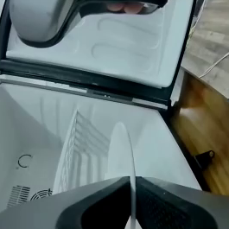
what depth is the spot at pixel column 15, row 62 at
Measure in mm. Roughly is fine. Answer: I'd estimate 271 mm.
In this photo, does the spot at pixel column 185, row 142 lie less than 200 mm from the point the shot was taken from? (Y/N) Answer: N
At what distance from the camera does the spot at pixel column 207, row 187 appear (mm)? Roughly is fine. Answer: I'd say 226 mm.
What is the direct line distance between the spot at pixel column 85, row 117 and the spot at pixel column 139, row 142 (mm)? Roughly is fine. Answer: ~190 mm
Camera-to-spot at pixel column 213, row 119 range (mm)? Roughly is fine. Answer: Close to 254 mm.
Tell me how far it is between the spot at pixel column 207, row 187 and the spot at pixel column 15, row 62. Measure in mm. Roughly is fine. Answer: They're about 535 mm apart.
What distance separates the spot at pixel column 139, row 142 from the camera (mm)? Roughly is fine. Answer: Roughly 418 mm.
